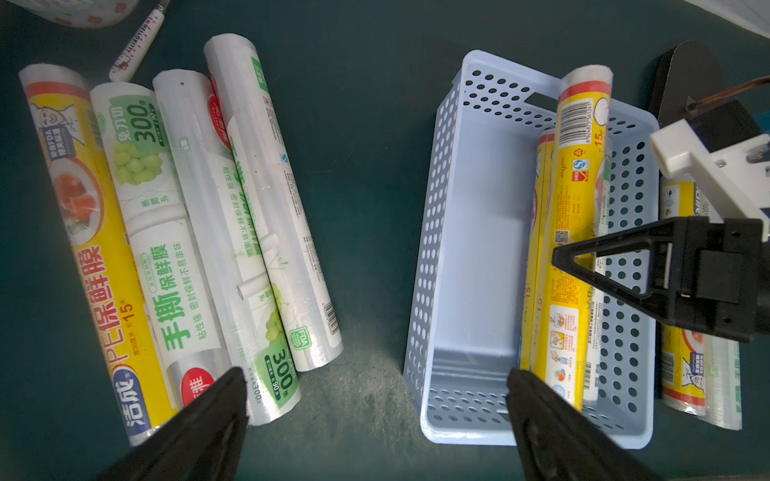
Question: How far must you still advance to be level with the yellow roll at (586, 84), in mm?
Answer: Approximately 213mm.

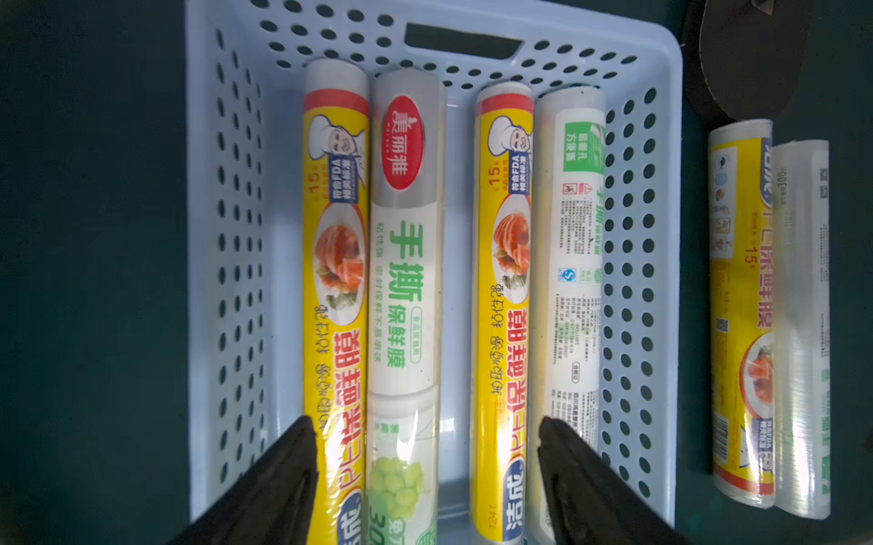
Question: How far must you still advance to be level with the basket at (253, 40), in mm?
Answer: Approximately 135mm.

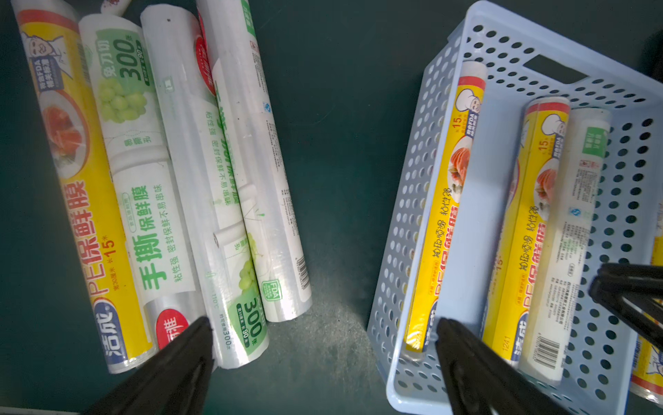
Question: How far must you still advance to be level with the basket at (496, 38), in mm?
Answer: Approximately 204mm.

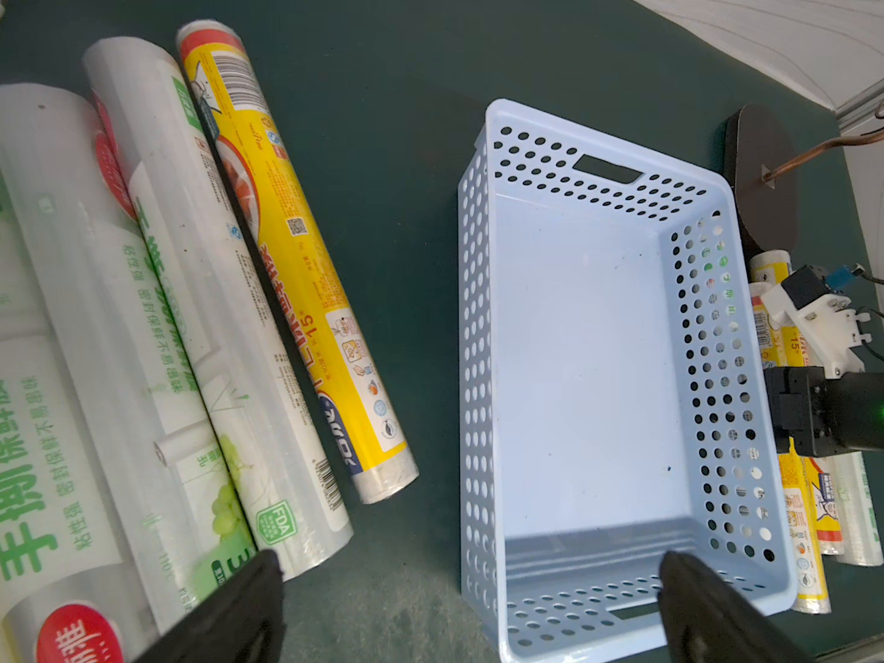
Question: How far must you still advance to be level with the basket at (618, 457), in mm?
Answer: Approximately 220mm.

